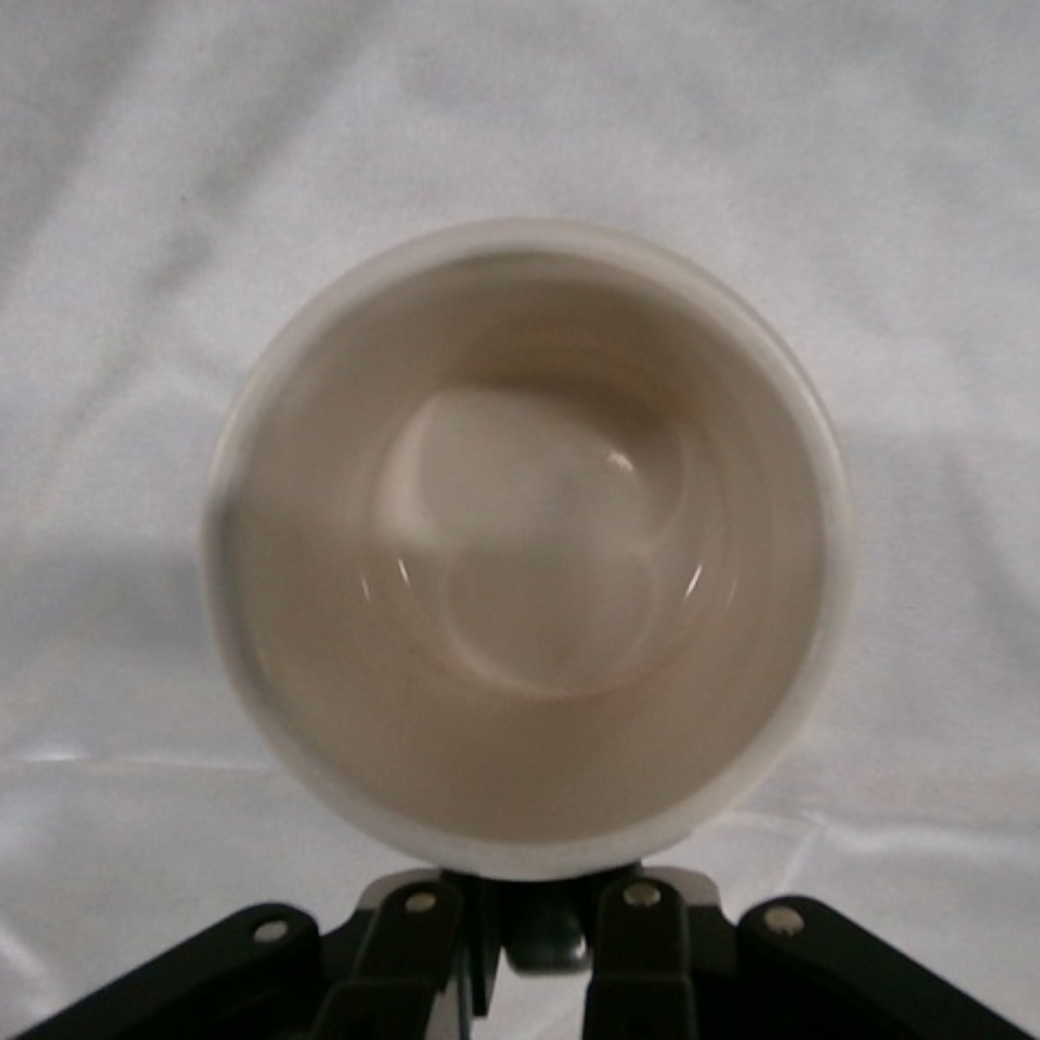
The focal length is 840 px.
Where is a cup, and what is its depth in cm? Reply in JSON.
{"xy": [527, 521], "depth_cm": 18.0}
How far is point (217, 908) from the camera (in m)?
0.23
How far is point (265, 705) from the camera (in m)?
0.14
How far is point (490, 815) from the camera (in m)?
0.14
